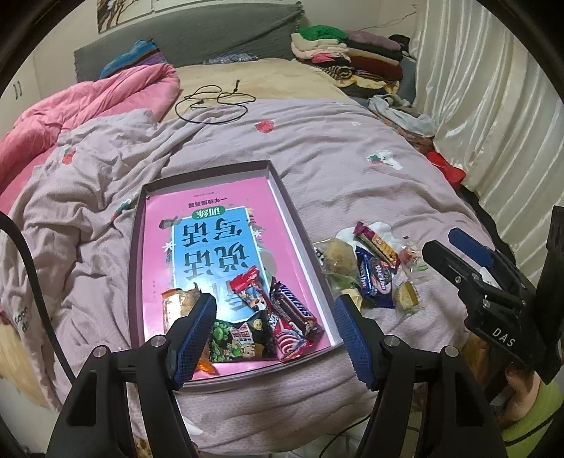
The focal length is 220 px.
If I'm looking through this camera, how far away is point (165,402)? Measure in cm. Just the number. 4.6
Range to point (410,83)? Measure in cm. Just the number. 117.9
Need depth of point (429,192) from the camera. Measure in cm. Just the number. 36.6
